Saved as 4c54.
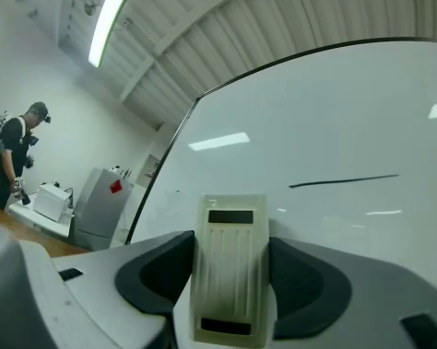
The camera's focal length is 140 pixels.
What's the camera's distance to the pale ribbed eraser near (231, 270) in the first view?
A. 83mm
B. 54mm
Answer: A
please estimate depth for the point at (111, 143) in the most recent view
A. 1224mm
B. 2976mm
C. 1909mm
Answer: C
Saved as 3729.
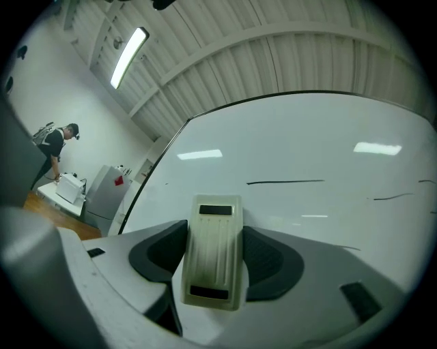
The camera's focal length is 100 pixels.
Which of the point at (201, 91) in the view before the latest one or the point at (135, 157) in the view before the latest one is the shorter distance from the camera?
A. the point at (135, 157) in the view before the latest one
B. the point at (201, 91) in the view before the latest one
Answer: B
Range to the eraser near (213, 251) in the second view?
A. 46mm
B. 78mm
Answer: B
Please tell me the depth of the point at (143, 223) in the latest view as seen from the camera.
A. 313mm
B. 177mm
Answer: B
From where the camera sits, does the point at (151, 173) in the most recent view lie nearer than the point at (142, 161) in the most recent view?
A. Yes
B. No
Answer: A
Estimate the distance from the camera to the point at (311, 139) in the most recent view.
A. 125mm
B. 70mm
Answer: A
